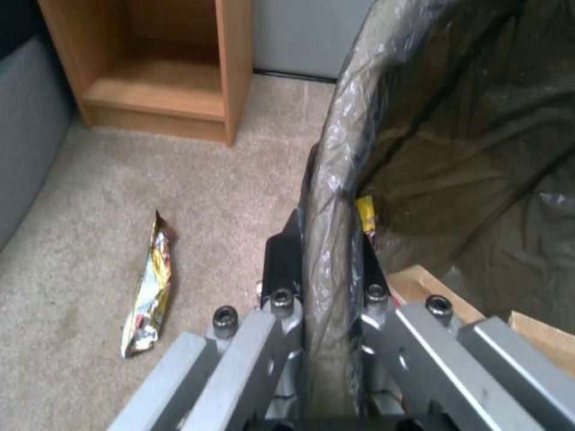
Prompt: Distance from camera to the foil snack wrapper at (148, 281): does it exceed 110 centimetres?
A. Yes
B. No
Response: B. No

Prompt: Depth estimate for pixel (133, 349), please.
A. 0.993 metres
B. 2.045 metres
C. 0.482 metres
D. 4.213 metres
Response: C. 0.482 metres

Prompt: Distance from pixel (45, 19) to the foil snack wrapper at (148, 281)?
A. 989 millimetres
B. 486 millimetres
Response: B. 486 millimetres

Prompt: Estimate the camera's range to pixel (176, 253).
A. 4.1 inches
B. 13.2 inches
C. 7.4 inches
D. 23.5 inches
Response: D. 23.5 inches

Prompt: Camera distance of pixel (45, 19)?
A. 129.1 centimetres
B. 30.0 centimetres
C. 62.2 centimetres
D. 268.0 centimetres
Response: C. 62.2 centimetres

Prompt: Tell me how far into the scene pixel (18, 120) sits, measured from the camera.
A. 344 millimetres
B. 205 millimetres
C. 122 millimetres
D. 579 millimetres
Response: D. 579 millimetres

